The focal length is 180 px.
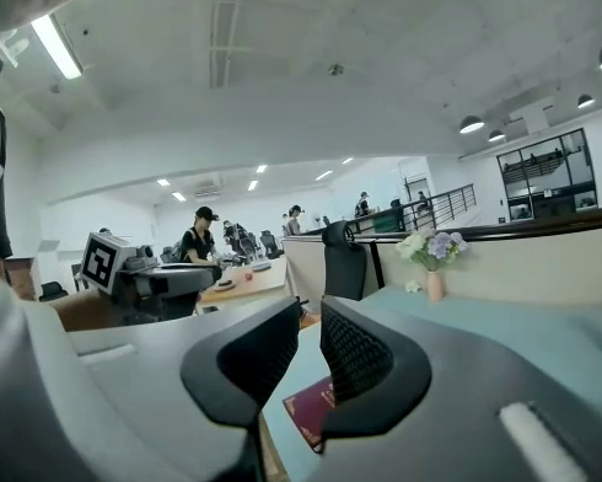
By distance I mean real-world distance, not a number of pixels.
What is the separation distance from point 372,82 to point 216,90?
2715 mm

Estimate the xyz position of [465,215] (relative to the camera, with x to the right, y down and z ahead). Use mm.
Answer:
(5127, -575, 4575)

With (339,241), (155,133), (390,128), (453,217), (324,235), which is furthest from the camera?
(453,217)

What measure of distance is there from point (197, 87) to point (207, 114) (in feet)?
1.58

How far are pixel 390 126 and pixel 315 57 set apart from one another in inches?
83.57

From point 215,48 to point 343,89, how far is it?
2299 mm

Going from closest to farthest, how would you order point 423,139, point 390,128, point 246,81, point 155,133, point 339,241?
1. point 339,241
2. point 155,133
3. point 246,81
4. point 390,128
5. point 423,139

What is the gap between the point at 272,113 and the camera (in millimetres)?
2324

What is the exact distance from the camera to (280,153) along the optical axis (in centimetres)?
250.0

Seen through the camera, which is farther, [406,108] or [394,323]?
[406,108]

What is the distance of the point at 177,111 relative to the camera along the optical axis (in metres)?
1.87

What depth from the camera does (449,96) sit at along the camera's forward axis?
2.59 metres

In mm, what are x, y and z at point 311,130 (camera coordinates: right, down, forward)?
(158, -1738, 2591)

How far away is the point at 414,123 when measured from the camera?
10.872 feet

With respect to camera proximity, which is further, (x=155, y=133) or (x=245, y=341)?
(x=155, y=133)

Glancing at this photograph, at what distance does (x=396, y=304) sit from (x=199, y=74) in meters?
3.15

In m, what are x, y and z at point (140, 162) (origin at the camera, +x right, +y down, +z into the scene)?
(-2.086, -0.900, 1.812)

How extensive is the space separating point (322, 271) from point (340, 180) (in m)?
4.58

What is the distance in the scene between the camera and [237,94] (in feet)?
6.87

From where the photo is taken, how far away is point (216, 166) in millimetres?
2200

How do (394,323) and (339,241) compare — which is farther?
(339,241)

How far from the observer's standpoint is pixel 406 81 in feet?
7.74

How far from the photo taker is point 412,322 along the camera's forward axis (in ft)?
0.24
